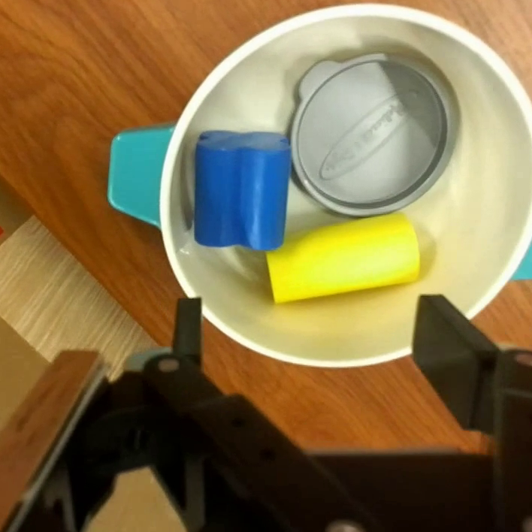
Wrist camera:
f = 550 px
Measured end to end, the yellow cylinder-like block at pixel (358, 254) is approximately 6 cm.
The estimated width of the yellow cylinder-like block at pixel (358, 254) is 3 cm.
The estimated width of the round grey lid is 7 cm.
